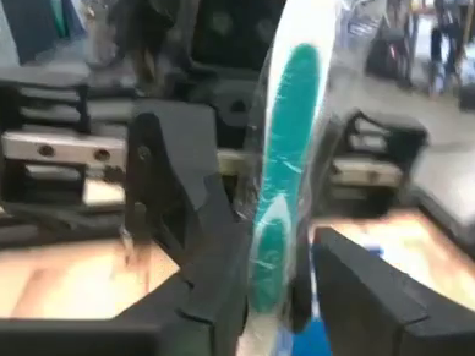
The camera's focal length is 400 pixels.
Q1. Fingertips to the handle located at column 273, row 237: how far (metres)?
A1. The fingertips are 0.010 metres from the handle located at column 273, row 237.

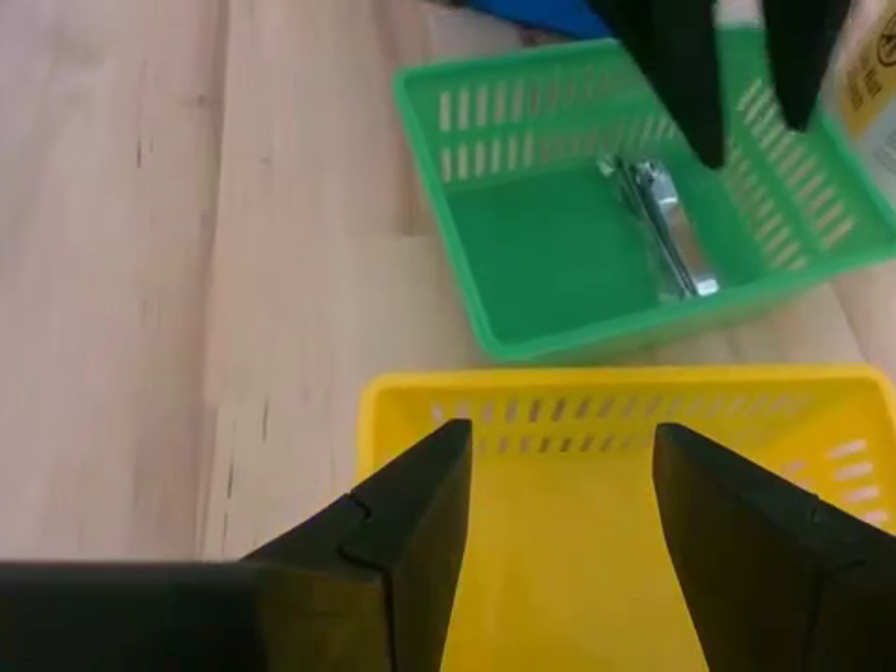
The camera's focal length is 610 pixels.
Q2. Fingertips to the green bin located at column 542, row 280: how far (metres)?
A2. The fingertips are 0.137 metres from the green bin located at column 542, row 280.

